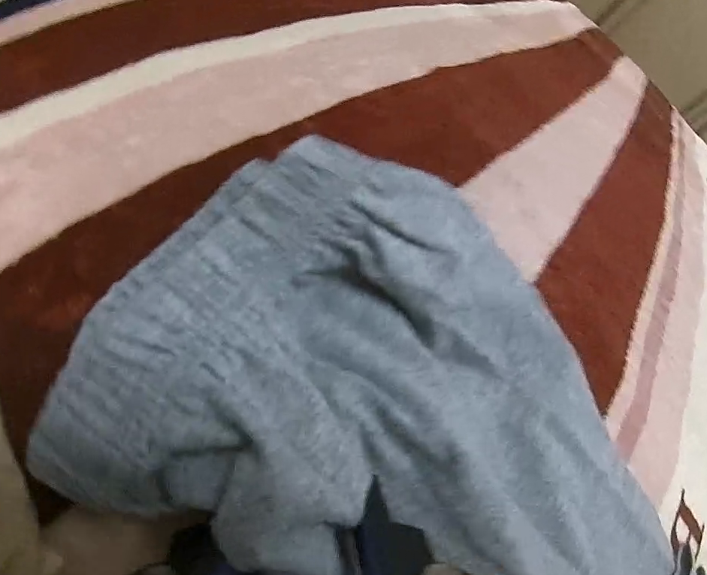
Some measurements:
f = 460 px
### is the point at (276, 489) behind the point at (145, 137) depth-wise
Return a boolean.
false

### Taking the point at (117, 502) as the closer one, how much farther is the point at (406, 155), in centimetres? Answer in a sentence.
Subtracting the depth of the point at (117, 502) from that of the point at (406, 155) gives 13.7 centimeters.

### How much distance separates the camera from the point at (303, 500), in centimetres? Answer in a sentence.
From the lens, the point at (303, 500) is about 9.2 centimeters away.

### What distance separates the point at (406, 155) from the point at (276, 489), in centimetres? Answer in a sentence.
The actual distance between the point at (406, 155) and the point at (276, 489) is close to 18.5 centimeters.

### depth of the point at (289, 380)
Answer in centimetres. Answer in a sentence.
The range from the camera to the point at (289, 380) is 11.0 centimeters.

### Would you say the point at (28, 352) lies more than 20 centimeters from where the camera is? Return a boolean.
false

